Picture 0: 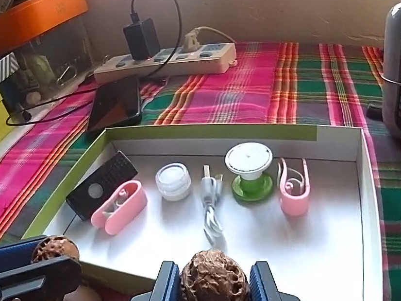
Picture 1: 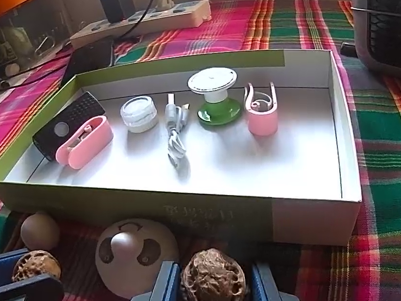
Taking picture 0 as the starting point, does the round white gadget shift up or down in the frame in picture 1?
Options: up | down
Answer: up
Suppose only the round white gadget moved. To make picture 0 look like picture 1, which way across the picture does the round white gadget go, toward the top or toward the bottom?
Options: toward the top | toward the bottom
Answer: toward the top
